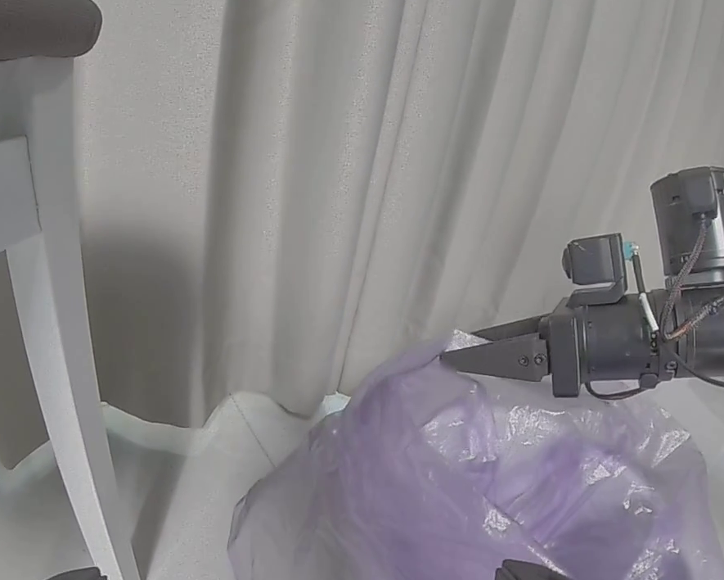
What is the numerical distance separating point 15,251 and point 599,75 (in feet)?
2.68

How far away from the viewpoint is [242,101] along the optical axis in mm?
397

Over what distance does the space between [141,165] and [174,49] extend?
111 millimetres

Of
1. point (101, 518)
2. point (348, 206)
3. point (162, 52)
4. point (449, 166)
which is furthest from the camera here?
point (449, 166)

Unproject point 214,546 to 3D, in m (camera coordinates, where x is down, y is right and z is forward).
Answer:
(0.269, -0.151, 0.377)

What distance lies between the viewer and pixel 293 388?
0.55 m

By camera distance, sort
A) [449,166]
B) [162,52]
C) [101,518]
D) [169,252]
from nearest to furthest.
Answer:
[101,518], [162,52], [169,252], [449,166]

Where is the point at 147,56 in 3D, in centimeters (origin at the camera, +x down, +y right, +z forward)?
(-21.5, -18.0, 33.0)

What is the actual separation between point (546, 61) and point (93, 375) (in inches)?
28.90

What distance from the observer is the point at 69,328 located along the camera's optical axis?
6.93 inches

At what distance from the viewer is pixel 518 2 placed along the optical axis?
499 mm

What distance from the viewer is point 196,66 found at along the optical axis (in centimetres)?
33.2

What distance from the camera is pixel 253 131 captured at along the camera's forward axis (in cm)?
43.1

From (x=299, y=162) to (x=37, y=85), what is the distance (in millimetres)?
348

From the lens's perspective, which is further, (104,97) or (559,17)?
(559,17)

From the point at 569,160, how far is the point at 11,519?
0.96 m

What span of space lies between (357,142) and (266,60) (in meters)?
0.13

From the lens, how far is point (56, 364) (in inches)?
6.86

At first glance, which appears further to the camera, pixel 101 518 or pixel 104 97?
pixel 104 97

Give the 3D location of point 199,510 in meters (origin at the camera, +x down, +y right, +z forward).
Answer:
(0.246, -0.180, 0.411)

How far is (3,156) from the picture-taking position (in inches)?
4.32

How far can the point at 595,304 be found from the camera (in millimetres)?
264

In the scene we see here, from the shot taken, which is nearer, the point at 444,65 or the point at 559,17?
the point at 444,65
